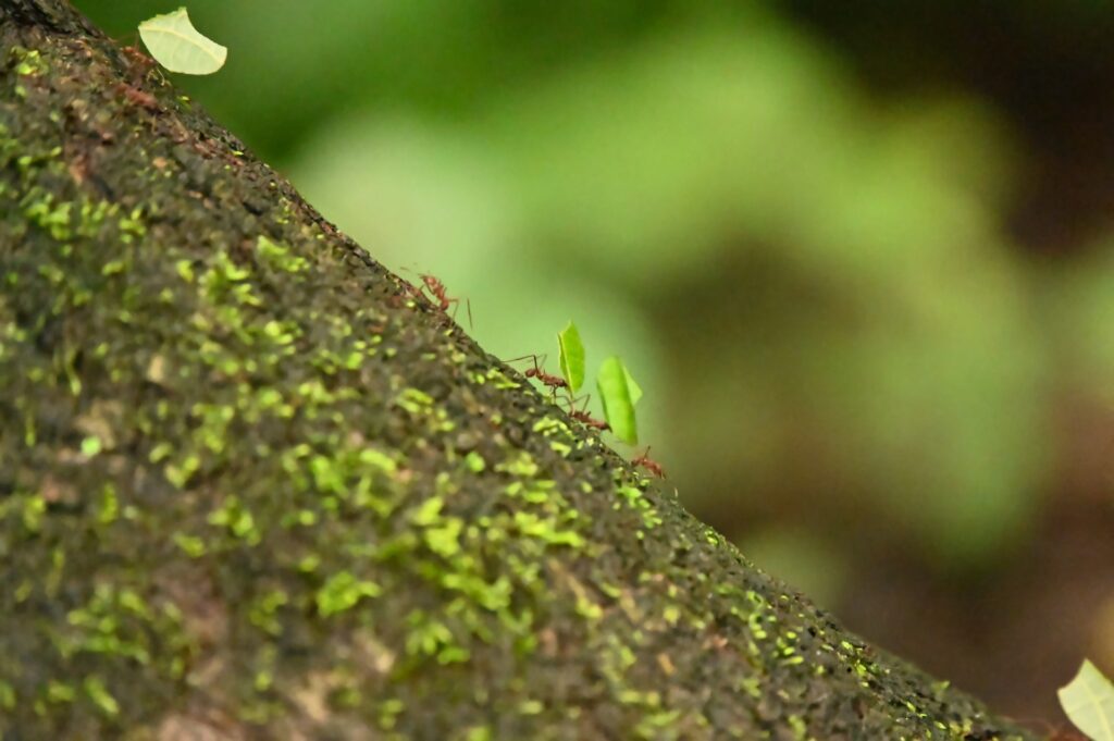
**Could you tell me the width of the green leaf fragment at <181, 45>?**
Approx. 0.8 centimetres

**At what distance from the camera does the green leaf fragment at <181, 45> appear?**
Approx. 19.5 centimetres

**The green leaf fragment at <181, 45> — how long is it?**
Approx. 1.5 centimetres

